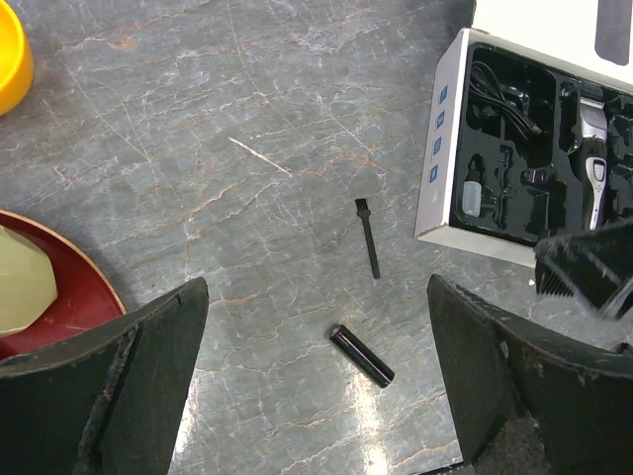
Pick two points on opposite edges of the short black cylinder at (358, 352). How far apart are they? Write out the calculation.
Actual size ≈ 7.0 cm
Edges: (332, 329), (390, 382)
Size in pixels = sqrt((390 - 332)^2 + (382 - 329)^2) = 79 px
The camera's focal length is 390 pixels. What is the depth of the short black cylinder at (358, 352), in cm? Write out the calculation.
Depth = focal length * actual size / size in pixels = 390 * 7.0 / 79 = 34.6 cm
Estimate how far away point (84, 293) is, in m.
0.31
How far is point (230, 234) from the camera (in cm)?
35.2
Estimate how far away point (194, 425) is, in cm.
31.7
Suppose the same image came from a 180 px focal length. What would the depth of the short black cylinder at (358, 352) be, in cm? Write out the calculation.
Depth = focal length * actual size / size in pixels = 180 * 7.0 / 79 = 15.9 cm
